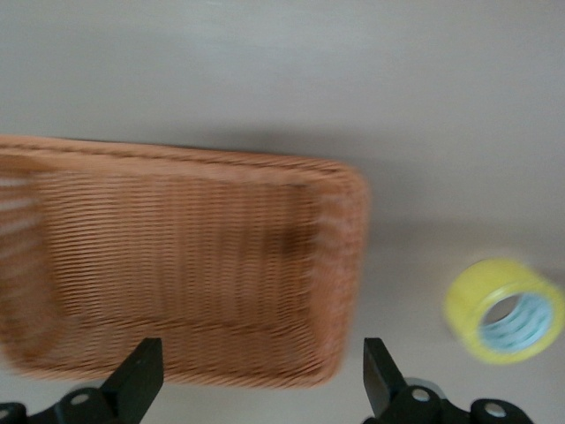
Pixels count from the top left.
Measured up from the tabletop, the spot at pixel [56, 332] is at 1.8 cm.
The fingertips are 19.8 cm off the tabletop.
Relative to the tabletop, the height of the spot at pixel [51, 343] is 2.9 cm.
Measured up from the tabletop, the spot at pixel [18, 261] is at 2.6 cm.
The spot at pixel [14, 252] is 2.7 cm above the tabletop.
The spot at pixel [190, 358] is 3.9 cm above the tabletop.
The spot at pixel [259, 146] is 0.0 cm above the tabletop.
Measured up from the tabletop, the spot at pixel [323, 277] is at 3.2 cm.
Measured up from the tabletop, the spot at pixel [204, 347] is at 2.7 cm.
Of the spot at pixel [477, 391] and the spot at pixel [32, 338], the spot at pixel [32, 338] is higher.
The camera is 33.0 cm above the tabletop.
